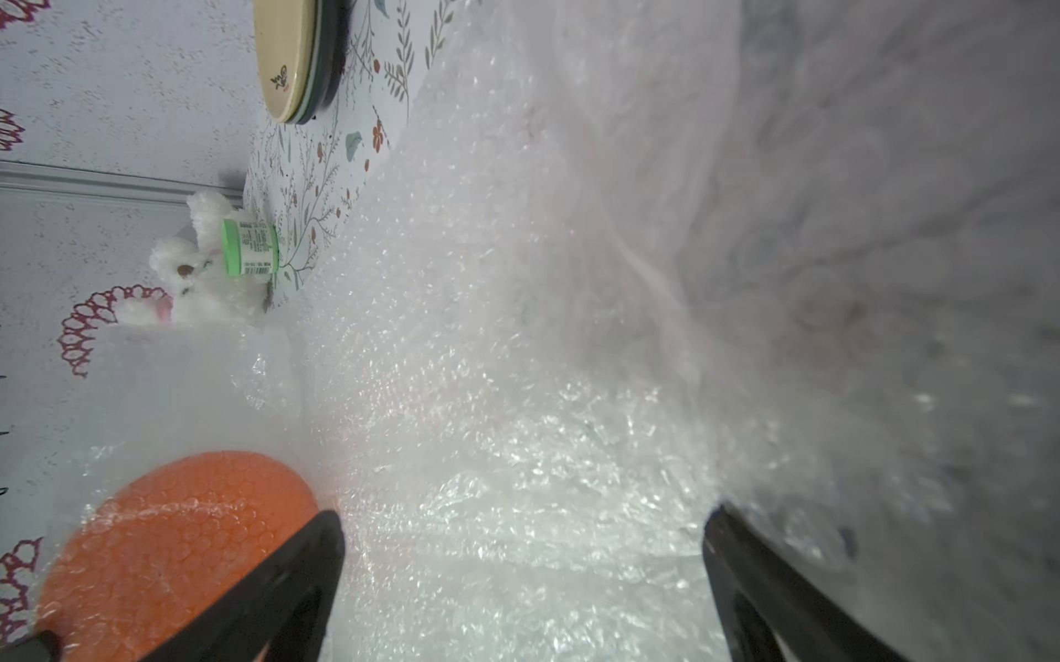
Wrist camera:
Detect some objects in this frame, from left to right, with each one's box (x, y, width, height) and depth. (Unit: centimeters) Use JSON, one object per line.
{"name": "white plush toy", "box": [115, 192, 155, 133], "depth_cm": 49.4}
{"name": "green labeled container", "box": [222, 218, 57, 59], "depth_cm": 46.5}
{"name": "clear bubble wrap", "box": [231, 0, 829, 660], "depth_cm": 11.2}
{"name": "beige round container", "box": [253, 0, 64, 122], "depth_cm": 30.3}

